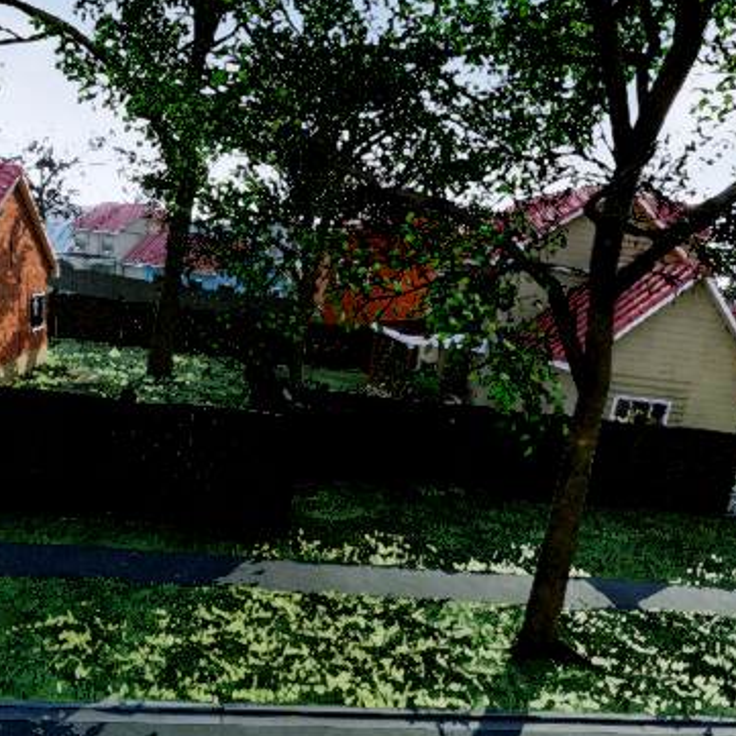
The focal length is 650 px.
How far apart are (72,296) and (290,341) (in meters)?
11.3

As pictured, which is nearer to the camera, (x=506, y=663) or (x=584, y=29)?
(x=506, y=663)

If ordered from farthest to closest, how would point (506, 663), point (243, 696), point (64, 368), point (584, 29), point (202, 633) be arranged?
point (64, 368), point (584, 29), point (506, 663), point (202, 633), point (243, 696)

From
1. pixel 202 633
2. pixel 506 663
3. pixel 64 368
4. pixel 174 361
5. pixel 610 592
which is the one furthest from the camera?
pixel 174 361

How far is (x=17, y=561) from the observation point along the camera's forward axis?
9825 millimetres

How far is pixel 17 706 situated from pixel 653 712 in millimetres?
8326

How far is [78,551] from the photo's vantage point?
10.5 metres

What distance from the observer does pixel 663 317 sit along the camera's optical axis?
21.5 m

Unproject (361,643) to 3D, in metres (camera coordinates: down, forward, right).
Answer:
(4.05, 9.16, -0.11)

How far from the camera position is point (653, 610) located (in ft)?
39.2

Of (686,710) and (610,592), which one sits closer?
(686,710)

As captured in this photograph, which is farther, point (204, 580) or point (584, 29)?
point (584, 29)

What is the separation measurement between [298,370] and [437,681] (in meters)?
16.8

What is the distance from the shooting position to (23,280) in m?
22.4

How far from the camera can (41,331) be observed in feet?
82.7

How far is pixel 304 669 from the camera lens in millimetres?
8453

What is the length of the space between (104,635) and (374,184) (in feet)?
24.8

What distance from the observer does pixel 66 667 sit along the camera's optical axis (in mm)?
7596

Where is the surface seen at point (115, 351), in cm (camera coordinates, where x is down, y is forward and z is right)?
(-71, 3134, -1251)

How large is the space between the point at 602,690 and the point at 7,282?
66.8 ft

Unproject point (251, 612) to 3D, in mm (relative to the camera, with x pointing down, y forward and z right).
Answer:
(3772, 9509, -1800)

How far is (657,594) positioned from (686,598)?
549mm

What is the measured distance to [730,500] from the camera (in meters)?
18.4
